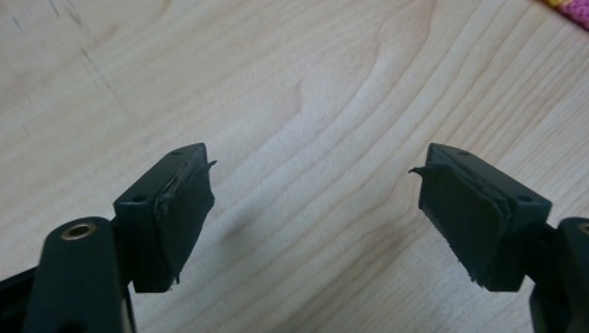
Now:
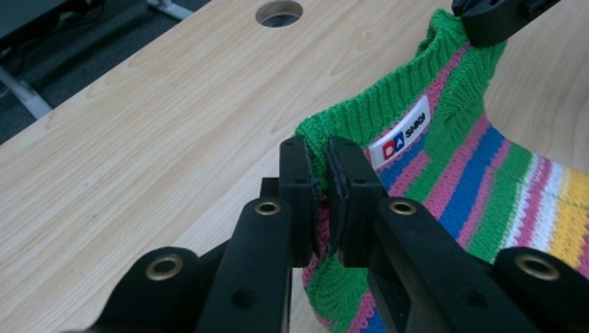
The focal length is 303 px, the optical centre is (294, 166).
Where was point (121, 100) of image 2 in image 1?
out of view
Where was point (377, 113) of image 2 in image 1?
out of view
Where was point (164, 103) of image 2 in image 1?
out of view
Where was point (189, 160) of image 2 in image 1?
out of view
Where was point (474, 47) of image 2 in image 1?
moved
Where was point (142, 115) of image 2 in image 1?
out of view
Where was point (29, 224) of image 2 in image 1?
out of view
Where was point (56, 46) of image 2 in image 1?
out of view
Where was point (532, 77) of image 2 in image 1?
out of view
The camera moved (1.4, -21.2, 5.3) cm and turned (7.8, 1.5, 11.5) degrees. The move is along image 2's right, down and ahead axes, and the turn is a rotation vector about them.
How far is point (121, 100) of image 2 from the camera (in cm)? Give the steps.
In image 1: out of view, so can't triangulate
Depth: about 26.5 cm
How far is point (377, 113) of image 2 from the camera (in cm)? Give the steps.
In image 1: out of view, so can't triangulate
Depth: about 11.2 cm
